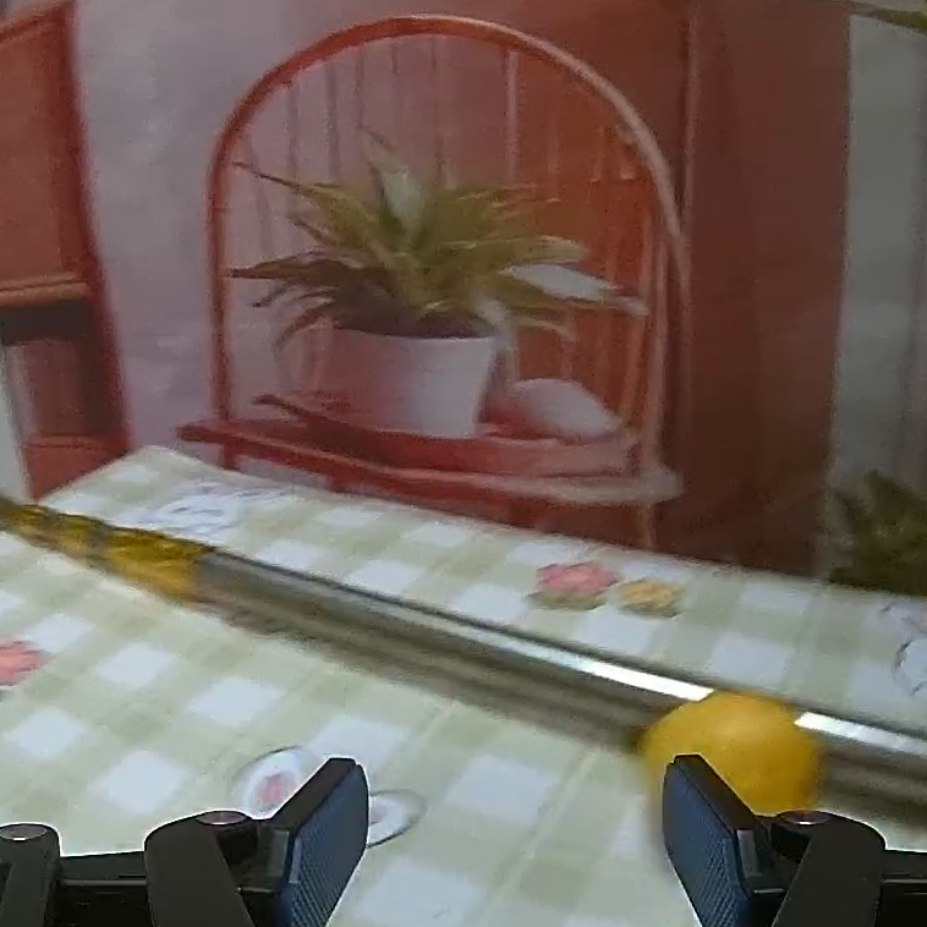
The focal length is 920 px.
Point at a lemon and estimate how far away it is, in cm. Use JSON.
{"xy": [750, 741], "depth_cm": 28.7}
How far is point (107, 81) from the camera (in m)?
0.697
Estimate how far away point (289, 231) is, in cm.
71.1
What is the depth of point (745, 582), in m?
0.487
